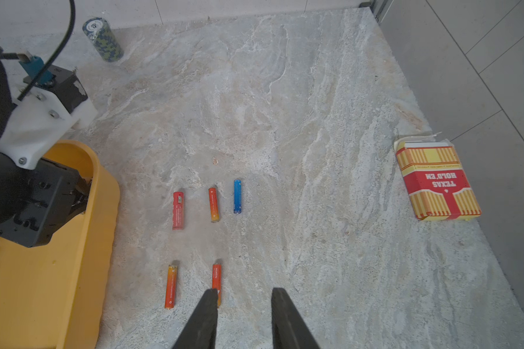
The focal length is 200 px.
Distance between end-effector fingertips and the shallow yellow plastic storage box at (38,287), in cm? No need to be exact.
about 29 centimetres

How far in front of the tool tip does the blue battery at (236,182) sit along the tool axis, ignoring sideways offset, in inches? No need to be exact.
about 7 inches

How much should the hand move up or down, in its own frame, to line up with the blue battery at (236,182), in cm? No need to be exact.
3 centimetres down

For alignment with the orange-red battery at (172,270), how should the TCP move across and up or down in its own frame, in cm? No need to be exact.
9 centimetres to the left / 10 centimetres down

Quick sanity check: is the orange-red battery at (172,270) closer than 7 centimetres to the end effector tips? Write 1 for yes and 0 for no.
0

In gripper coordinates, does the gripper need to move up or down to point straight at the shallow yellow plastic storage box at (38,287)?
down

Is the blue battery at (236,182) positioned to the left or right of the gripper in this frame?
left

